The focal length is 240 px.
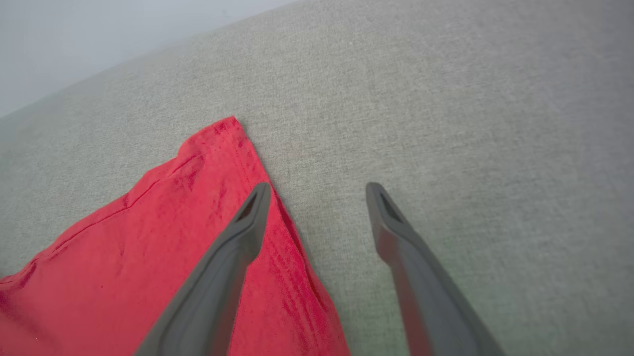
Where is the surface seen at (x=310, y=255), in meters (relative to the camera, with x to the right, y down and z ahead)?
(-0.003, 0.045, 0.137)

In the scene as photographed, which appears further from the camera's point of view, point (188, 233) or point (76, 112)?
point (76, 112)

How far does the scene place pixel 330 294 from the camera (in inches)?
5.02

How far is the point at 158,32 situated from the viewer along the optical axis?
44.3 cm

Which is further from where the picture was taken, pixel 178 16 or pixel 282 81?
pixel 178 16

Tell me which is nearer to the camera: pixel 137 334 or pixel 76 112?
pixel 137 334

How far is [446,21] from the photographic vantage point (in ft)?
0.637

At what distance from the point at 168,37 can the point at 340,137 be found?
479 mm

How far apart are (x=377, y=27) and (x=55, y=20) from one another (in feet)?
1.897

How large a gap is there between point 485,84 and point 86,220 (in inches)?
12.29

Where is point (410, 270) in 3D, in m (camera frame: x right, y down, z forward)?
(0.027, 0.028, 0.070)

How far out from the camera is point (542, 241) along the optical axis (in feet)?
0.377

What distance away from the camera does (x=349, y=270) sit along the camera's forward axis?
0.426 ft

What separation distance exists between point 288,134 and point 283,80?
0.194ft

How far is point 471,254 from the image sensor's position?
12.0 cm

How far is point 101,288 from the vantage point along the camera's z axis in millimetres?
155

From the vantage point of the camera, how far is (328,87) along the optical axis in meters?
0.188
